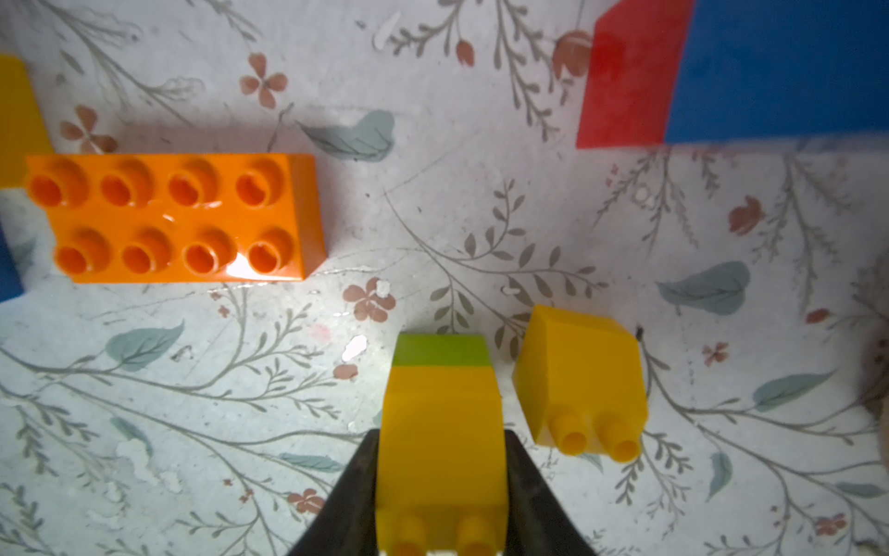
Along the approach vector, what's the offset from the TCP to the yellow brick at pixel (579, 383) (cm)?
About 0.7 centimetres
Along the approach vector, what's the offset from the TCP to the orange brick at pixel (153, 218) (cm)?
About 1.4 centimetres
Quick one: lateral offset from the jaws to the orange brick at pixel (153, 218) (cm)?
Left 7.5 centimetres
Should you shift left or right to be lined up with the yellow brick at pixel (579, 383)?
Right
In this wrist-cam shot, should you move up or down to point straight at the yellow brick at pixel (579, 383)?
Up
Is the orange brick at pixel (153, 218) higher or lower than the gripper's aim point in the wrist camera, and by what distance (cm)?
Up 6.4 centimetres
